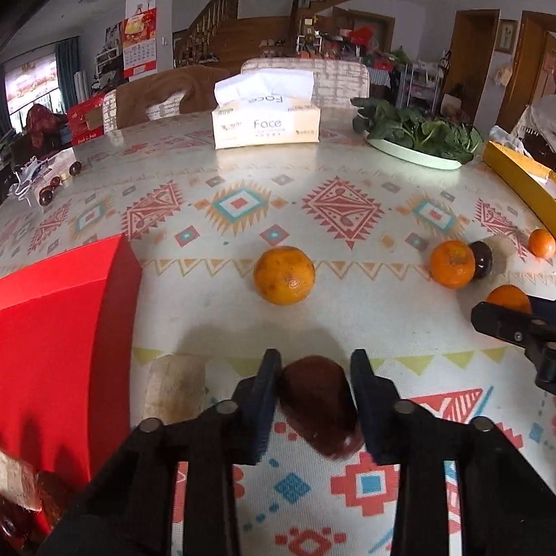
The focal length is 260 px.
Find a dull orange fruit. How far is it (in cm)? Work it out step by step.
Location: (285, 273)
Edges: (253, 276), (315, 276)
Size in pixels = 315 - 253 = 62 px
Physical size ~ 3.3 cm
Depth = focal length * physical size / size in pixels = 260 * 3.3 / 62 = 13.8 cm
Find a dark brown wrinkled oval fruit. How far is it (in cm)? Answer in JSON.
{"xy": [313, 391], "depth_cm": 10.2}
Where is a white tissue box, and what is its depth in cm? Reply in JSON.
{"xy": [273, 118], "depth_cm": 27.9}
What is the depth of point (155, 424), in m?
0.062
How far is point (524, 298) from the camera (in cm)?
12.8
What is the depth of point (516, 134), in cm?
115.5
